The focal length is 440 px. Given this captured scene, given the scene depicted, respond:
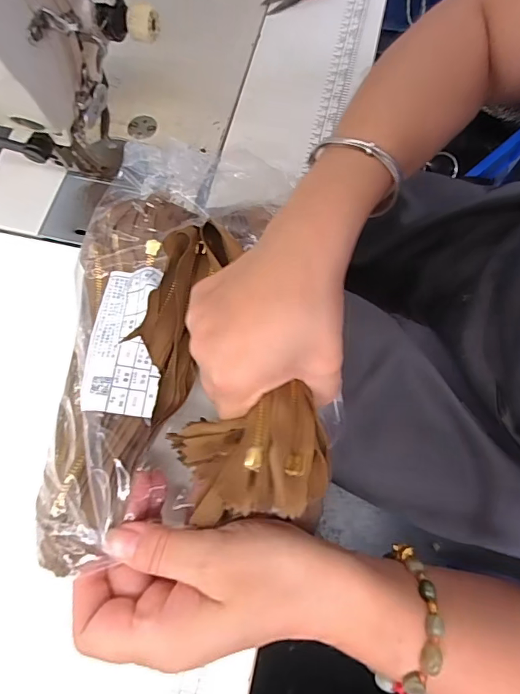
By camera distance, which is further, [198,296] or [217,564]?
[198,296]

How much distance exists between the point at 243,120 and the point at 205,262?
0.499ft

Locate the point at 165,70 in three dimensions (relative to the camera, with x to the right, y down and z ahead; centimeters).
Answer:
(-8.6, -25.2, 37.3)

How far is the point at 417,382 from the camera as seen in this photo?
37.7 centimetres

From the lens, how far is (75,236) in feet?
1.144

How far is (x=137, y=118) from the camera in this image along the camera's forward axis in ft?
1.193

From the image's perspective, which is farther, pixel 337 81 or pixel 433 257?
pixel 433 257

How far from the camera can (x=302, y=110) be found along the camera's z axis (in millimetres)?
355

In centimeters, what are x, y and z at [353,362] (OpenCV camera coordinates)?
(8.4, 1.1, 38.6)

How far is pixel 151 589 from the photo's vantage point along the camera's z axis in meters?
0.244

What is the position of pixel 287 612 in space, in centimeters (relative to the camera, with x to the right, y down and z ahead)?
(1.5, 12.3, 22.9)

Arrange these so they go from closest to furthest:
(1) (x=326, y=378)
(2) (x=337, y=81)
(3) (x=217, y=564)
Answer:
(3) (x=217, y=564), (1) (x=326, y=378), (2) (x=337, y=81)

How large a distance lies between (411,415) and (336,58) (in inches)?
12.89

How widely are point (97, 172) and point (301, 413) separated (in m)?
0.259

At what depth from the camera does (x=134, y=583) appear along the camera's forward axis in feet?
0.819

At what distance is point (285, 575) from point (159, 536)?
0.066 m

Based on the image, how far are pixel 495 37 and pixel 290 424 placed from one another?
0.913ft

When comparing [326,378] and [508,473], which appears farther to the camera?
[508,473]

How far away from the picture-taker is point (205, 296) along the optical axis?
0.253m

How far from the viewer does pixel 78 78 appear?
0.256m

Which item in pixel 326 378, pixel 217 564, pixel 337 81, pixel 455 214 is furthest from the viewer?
pixel 455 214

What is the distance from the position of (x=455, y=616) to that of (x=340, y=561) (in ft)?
0.250

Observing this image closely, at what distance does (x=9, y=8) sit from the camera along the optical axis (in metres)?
0.187
